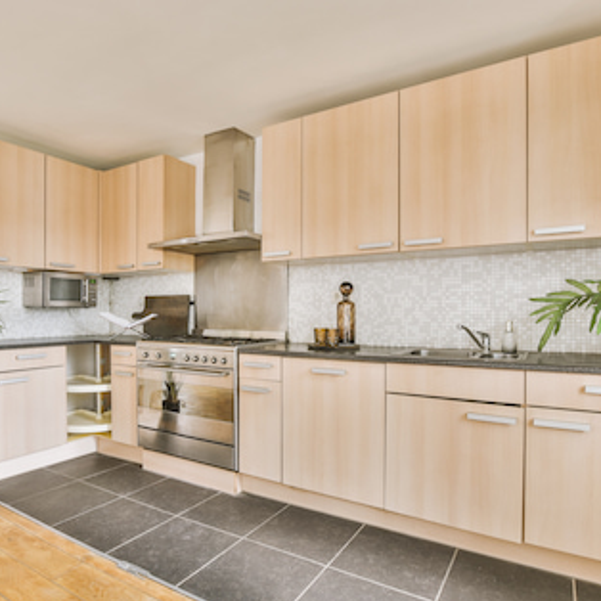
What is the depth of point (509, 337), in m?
2.307
